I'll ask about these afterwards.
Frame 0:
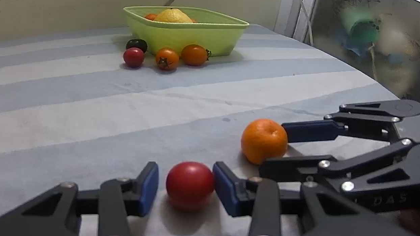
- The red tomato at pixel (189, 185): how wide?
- approximately 3 cm
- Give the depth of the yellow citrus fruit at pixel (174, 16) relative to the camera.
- approximately 35 cm
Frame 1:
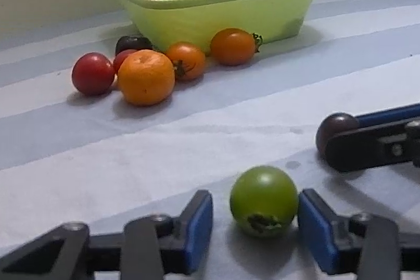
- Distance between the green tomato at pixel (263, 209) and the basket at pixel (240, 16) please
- approximately 20 cm
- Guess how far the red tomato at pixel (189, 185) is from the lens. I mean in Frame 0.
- approximately 14 cm
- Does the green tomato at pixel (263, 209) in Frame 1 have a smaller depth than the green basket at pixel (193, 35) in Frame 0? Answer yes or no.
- yes
